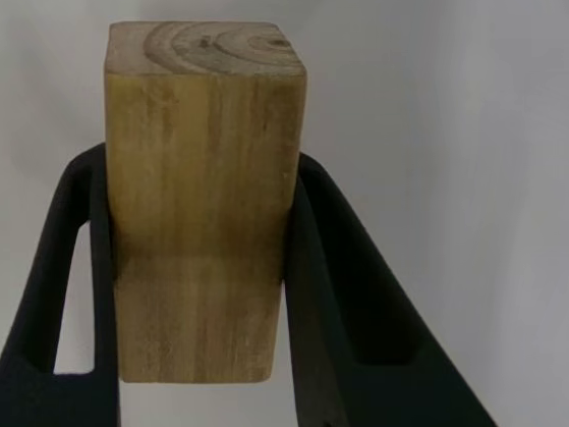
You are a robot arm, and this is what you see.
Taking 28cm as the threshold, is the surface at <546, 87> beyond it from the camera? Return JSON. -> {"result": false}
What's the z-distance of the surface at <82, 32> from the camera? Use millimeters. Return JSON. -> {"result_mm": 135}
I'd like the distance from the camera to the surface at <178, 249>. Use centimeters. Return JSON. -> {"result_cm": 10.9}
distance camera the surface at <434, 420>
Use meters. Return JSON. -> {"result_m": 0.075}
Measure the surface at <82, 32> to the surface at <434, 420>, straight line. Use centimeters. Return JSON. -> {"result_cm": 10.4}
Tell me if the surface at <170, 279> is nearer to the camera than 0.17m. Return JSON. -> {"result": true}
